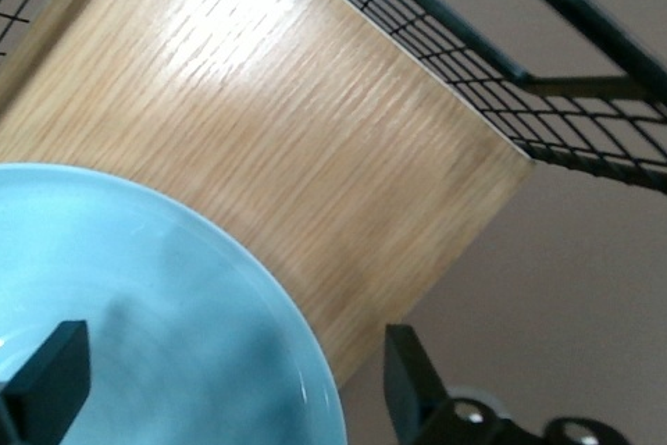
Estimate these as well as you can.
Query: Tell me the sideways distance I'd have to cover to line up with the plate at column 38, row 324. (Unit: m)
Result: 0.065 m left or so.
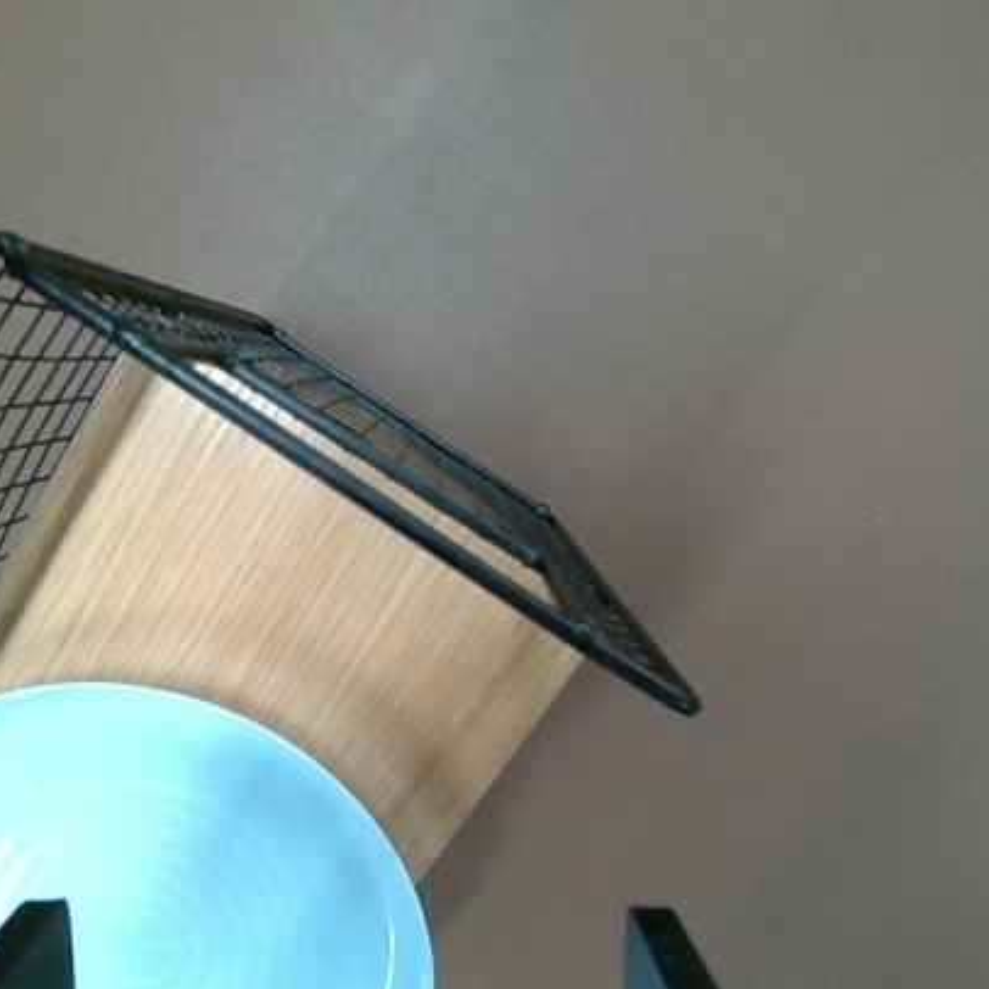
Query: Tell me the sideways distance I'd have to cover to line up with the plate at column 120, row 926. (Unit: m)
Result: 0.078 m left or so.
